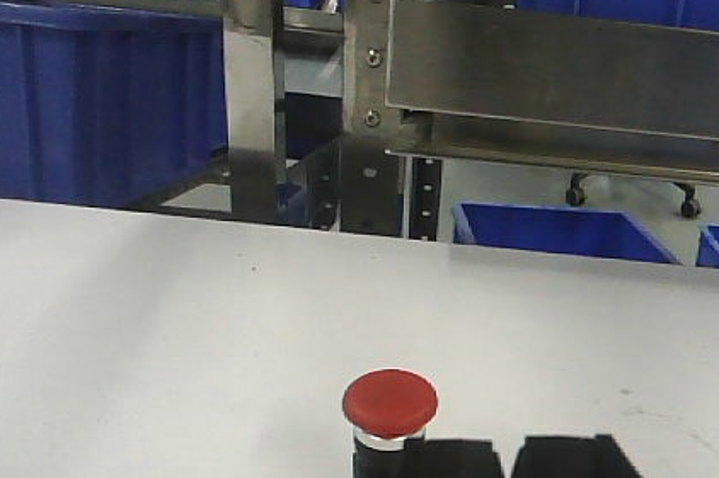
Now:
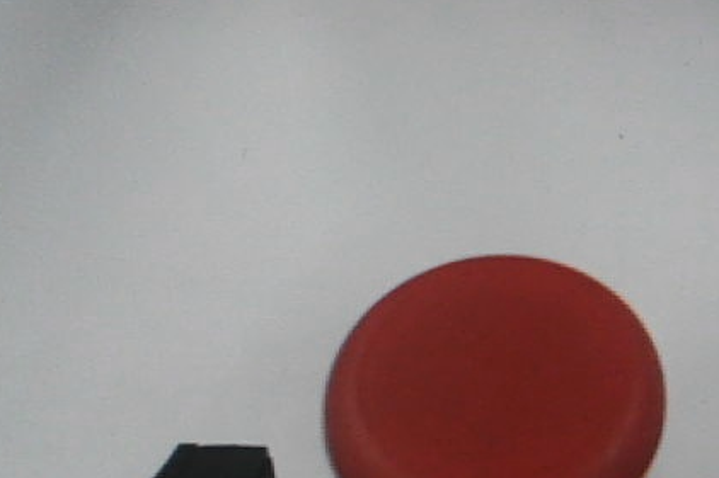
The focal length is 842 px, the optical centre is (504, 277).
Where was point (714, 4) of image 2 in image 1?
[500, 299]
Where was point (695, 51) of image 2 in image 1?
[487, 321]
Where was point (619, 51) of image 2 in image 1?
[450, 318]
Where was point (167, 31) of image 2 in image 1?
[211, 289]
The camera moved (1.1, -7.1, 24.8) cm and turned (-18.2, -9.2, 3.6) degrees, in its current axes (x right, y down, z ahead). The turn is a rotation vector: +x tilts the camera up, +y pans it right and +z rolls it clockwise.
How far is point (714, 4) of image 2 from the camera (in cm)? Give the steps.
In image 1: (500, 299)
Lens distortion: small
Without the rotation = (500, 299) rotated by (18.2, 9.2, -3.6) degrees = (633, 18)
Disparity in x = 633 − 714 = -81 px
Pixels from centre = 633 − 504 = 129 px
Depth = (focal length × move right − pixels from centre × move ahead) / disparity = (842 × 1.1 − 129 × 24.8) / (-81) = (926.2 − 3199.2) / (-81) = -2273 / (-81) = 28.1 cm
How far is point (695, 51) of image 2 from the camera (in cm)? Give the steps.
In image 1: (487, 321)
Lens distortion: small
Without the rotation = (487, 321) rotated by (18.2, 9.2, -3.6) degrees = (620, 43)
Disparity in x = 620 − 695 = -75 px
Pixels from centre = 620 − 504 = 116 px
Depth = (focal length × move right − pixels from centre × move ahead) / disparity = (842 × 1.1 − 116 × 24.8) / (-75) = (926.2 − 2876.8) / (-75) = -1950.6 / (-75) = 26.0 cm
